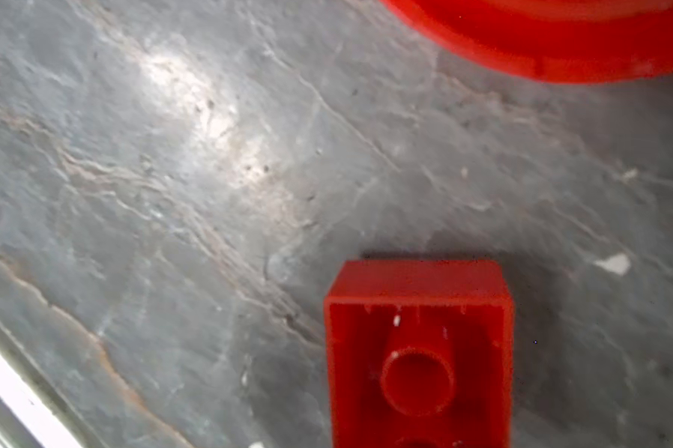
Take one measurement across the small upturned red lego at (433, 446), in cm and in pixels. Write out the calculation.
Real size ≈ 3.3 cm
Edge pixels: (333, 446), (510, 447)
Size in the image = √((510 - 333)² + (447 - 446)²) = 177 px
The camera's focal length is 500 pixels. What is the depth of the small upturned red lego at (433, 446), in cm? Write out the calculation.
Depth = focal length · real size / size in the image = 500 · 3.3 / 177 = 9.3 cm
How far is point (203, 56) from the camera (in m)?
0.105
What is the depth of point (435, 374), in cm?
9.1
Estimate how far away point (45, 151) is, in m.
0.115
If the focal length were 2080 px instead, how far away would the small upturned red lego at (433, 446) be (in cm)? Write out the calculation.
Depth = focal length · real size / size in the image = 2080 · 3.3 / 177 = 38.8 cm
